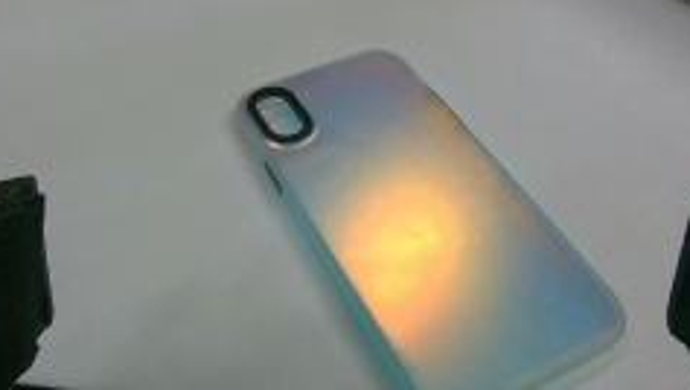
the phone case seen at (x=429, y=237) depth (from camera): 0.210 meters
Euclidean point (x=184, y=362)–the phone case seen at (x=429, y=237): 0.086 meters
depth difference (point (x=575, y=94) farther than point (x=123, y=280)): 0.075 meters
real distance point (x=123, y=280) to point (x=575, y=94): 0.198 meters
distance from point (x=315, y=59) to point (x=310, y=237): 0.098 meters
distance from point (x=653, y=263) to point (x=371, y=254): 0.098 meters
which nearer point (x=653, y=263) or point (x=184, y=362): Point (x=184, y=362)
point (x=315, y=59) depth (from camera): 0.278 meters
